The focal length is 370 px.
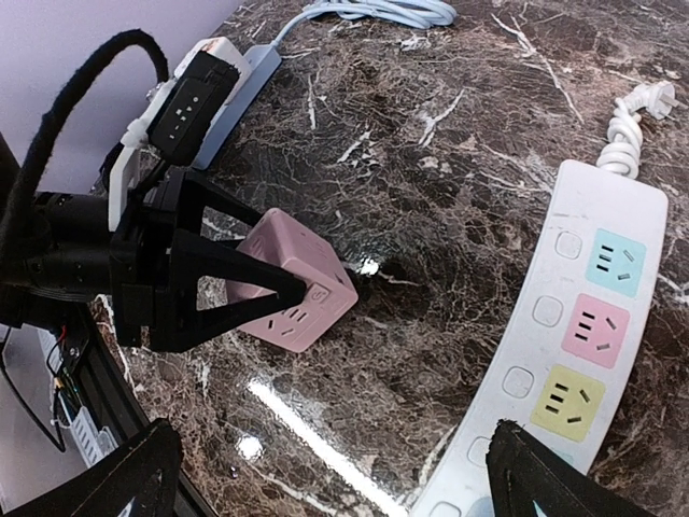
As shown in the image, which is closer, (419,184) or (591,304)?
(591,304)

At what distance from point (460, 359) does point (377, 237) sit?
0.106 metres

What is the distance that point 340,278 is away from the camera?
0.735ft

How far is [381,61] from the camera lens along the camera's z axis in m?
0.337

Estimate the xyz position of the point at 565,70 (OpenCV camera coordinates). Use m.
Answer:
(0.203, -0.166, 0.251)

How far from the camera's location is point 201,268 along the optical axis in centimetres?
15.9

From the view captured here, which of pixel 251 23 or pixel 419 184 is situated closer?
pixel 419 184

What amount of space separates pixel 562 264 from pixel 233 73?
0.197m

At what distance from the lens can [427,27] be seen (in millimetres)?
317

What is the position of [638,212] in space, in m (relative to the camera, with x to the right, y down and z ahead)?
(0.183, -0.028, 0.169)

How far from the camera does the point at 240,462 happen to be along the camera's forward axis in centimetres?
25.0

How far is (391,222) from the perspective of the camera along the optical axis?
0.270m

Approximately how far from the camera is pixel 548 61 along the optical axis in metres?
0.261

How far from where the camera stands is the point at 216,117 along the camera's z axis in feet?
1.214

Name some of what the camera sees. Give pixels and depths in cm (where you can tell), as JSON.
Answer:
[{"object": "white strip", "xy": [587, 335], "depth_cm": 16.4}, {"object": "pink socket cube", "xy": [312, 261], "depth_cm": 21.4}, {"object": "pale blue cable", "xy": [365, 11]}]

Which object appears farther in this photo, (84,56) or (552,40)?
(84,56)

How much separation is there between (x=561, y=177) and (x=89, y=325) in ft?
1.632

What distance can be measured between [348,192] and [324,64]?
18.2cm
